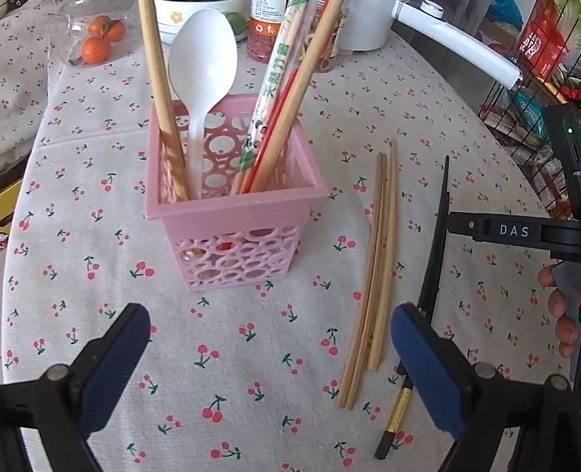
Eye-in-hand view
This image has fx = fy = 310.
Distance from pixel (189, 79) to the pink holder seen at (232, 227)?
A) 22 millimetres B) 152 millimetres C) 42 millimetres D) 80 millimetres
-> D
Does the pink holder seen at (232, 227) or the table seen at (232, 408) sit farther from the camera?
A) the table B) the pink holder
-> A
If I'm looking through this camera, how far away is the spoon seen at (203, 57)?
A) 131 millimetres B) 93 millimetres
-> A
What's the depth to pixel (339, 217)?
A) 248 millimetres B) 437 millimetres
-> A
